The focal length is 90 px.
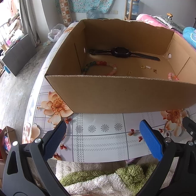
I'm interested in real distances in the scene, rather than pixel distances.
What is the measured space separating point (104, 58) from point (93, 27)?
10.3 centimetres

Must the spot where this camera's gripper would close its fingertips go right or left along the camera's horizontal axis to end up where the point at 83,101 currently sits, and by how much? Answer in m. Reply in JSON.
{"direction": "left", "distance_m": 0.027}

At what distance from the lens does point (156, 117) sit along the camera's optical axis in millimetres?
166

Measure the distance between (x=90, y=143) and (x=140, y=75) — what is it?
7.85 inches

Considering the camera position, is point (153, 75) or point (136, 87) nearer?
point (136, 87)

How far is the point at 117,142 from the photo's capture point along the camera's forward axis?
5.99 inches

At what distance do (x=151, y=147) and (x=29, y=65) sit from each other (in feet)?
5.064

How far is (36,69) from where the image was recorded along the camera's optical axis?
0.971 metres

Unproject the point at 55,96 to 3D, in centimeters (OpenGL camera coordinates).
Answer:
(-10.1, 0.2, -20.2)

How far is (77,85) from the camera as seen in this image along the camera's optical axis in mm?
94

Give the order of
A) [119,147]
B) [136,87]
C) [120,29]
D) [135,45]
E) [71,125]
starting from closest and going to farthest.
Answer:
[136,87], [119,147], [71,125], [120,29], [135,45]

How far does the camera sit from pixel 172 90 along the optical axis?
0.291ft

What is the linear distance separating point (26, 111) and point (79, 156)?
17.9 centimetres

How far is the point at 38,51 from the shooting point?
1202 millimetres

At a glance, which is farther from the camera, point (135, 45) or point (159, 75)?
point (135, 45)

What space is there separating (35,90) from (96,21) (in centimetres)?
25.4

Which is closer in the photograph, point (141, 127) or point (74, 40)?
point (141, 127)

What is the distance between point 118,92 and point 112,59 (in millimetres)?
184

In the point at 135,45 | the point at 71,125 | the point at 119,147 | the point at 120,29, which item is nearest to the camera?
the point at 119,147

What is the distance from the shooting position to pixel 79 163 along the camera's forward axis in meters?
0.171

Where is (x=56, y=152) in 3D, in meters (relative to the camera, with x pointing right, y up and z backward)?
(-0.082, -0.106, -0.145)

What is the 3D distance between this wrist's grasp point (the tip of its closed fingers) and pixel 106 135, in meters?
0.048

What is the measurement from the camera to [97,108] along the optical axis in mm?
155

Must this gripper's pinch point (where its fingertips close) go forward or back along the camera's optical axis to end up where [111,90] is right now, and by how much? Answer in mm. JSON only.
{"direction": "back", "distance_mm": 32}

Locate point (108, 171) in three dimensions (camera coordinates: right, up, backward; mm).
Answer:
(24, -184, -175)

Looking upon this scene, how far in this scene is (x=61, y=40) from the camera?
0.352 metres

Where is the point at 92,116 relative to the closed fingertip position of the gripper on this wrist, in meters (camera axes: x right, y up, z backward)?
(-0.018, -0.004, -0.048)
